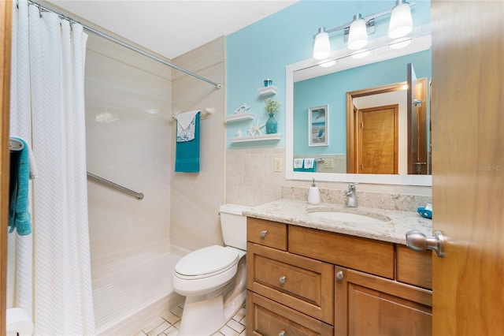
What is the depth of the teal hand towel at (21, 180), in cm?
66.9
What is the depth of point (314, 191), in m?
1.394
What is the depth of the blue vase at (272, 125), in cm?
164.1
